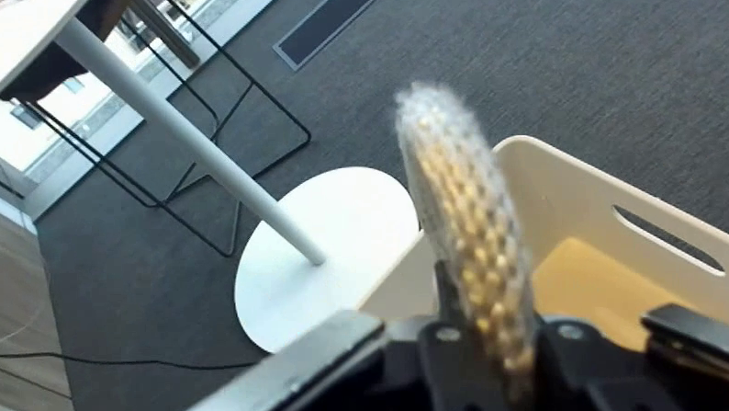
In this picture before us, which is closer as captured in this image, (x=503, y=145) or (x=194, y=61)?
(x=503, y=145)

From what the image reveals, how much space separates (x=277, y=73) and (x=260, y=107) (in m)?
0.235

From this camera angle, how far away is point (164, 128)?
1.482m

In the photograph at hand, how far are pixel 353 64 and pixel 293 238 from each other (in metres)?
1.037

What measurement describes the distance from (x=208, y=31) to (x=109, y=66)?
6.958ft

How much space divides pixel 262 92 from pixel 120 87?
138.8 cm

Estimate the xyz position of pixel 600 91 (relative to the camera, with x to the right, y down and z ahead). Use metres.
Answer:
(0.668, -0.322, 1.940)

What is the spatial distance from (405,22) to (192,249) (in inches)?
46.17

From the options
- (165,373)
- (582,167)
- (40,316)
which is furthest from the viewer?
(40,316)

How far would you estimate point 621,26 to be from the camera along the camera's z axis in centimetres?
202.9

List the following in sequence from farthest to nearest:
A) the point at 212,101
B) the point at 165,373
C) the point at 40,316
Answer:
the point at 212,101
the point at 40,316
the point at 165,373

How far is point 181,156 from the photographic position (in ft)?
8.708

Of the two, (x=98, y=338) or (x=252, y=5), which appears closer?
(x=98, y=338)

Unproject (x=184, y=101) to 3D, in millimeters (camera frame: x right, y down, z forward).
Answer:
(-805, -462, 3021)

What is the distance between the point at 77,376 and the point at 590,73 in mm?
1879

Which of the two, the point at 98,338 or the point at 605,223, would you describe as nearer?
the point at 605,223

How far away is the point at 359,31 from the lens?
2728 mm

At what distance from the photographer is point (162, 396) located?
193.5 cm

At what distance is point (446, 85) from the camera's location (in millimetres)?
2300

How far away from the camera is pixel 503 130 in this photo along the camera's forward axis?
2046mm

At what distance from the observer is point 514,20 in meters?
2.298

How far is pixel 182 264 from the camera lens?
2247mm

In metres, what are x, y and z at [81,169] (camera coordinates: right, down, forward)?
(-1.287, -0.162, 3.058)
